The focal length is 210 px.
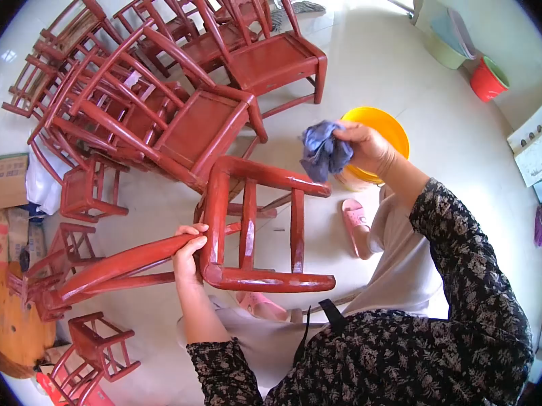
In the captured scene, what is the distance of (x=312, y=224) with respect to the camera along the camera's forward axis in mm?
840

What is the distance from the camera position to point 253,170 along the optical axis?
45.7cm

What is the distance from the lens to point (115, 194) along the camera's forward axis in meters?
0.89

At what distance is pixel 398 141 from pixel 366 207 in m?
0.31

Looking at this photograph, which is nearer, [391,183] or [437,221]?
[437,221]

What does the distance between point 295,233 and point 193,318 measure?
0.28 metres

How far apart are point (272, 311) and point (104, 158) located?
43.80 inches

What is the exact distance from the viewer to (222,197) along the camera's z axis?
0.40 m

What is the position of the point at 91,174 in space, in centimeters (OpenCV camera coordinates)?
(-82.7, -13.4, 68.6)

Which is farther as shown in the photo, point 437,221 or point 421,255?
point 421,255

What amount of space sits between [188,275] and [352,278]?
2.170 feet

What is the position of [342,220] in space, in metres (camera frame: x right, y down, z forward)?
(0.292, 0.070, 0.820)

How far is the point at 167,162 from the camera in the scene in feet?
2.07

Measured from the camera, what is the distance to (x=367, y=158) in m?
0.32

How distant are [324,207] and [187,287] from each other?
634 mm

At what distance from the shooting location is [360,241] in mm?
693

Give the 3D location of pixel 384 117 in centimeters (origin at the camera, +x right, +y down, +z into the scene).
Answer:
(37.2, -28.3, 56.8)

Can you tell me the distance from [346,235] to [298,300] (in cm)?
33.1

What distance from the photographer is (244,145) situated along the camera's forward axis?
40.94 inches

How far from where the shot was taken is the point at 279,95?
0.97m
